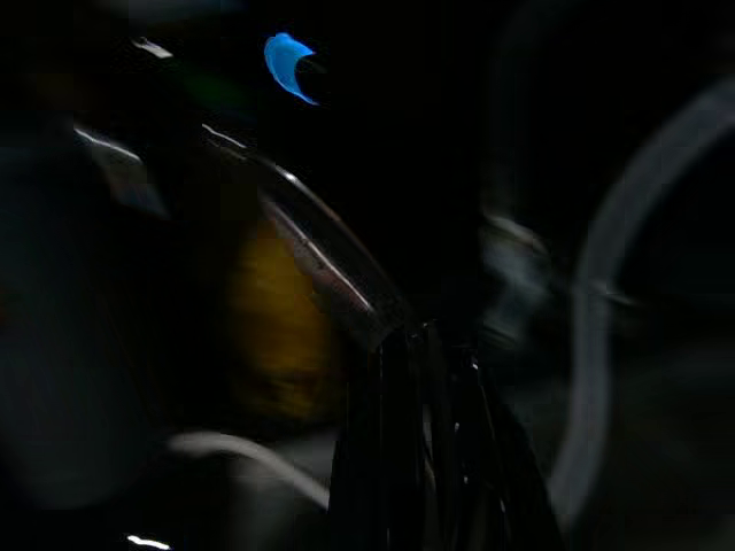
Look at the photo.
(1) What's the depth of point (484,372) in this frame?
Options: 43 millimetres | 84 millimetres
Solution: 84 millimetres
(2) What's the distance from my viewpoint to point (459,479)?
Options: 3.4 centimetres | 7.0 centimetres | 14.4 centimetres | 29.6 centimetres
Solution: 7.0 centimetres
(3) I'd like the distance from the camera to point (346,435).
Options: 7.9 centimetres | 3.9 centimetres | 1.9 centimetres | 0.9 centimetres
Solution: 7.9 centimetres
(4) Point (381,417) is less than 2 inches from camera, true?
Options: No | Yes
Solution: No
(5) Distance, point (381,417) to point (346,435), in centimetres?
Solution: 0.7 centimetres
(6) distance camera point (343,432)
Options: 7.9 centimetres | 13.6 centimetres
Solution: 7.9 centimetres
